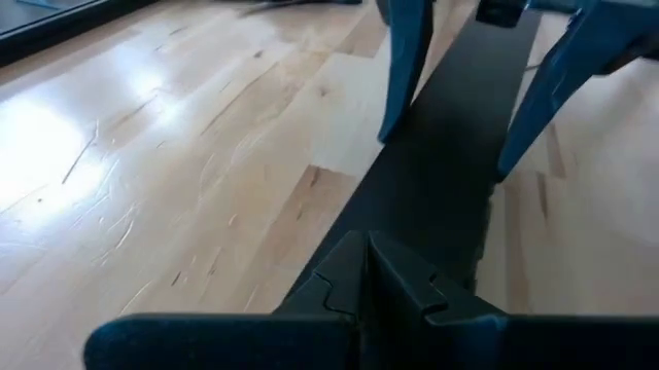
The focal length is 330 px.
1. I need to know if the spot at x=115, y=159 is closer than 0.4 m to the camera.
yes
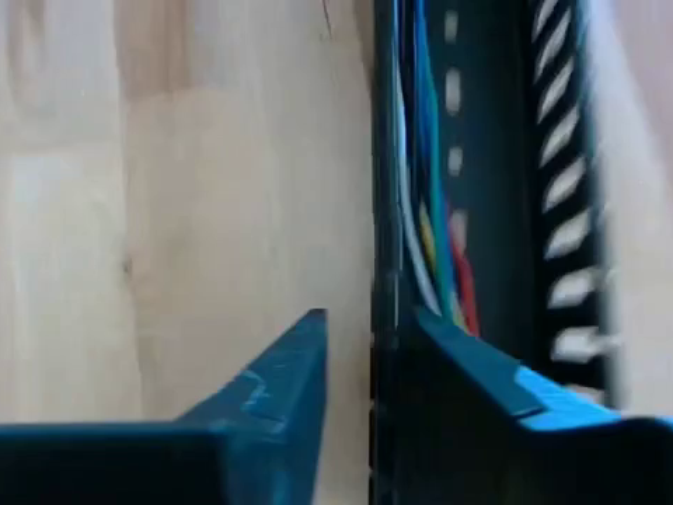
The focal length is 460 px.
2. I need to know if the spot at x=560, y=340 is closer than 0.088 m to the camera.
no
